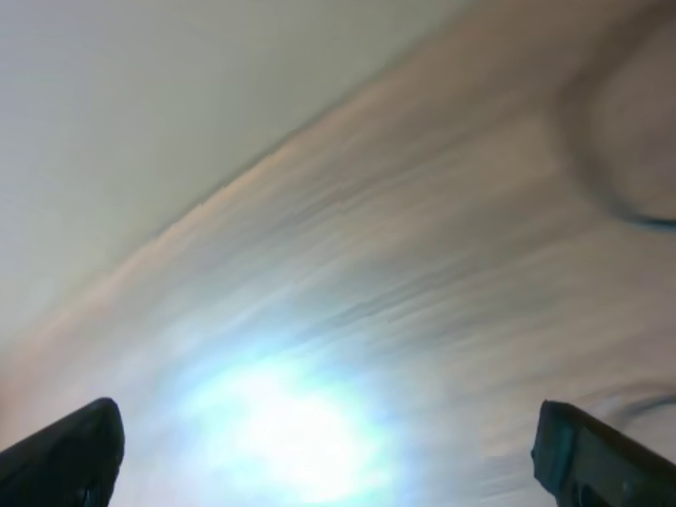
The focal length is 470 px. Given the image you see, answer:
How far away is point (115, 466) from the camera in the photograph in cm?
9.3

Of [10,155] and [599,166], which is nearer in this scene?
[599,166]

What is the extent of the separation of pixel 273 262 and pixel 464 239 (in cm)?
21.9

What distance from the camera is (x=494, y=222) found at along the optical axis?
40.7 centimetres

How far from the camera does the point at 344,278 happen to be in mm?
479

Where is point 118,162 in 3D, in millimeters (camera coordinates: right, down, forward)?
(-245, -102, 523)

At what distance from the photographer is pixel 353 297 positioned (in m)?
0.469

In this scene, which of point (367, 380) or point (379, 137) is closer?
point (367, 380)

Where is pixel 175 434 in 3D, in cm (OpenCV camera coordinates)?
(-19.6, 21.9, 56.8)

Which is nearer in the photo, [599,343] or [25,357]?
[599,343]

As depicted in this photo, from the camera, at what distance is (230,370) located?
0.539m

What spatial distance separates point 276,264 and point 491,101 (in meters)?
0.278

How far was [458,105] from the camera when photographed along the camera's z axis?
1.462ft

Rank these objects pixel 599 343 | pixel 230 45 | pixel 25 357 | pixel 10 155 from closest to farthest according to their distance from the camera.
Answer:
pixel 599 343, pixel 230 45, pixel 10 155, pixel 25 357

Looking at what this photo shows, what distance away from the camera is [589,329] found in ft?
1.159

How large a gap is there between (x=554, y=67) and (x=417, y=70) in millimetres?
131

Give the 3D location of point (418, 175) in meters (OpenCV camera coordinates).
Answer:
(0.078, -0.075, 0.455)

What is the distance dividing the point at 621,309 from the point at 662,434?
87 mm

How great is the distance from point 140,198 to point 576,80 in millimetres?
497

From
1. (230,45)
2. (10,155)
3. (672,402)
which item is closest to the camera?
(672,402)

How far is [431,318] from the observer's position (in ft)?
1.385

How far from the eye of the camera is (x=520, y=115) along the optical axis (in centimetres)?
41.2

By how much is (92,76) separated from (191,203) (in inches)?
9.08
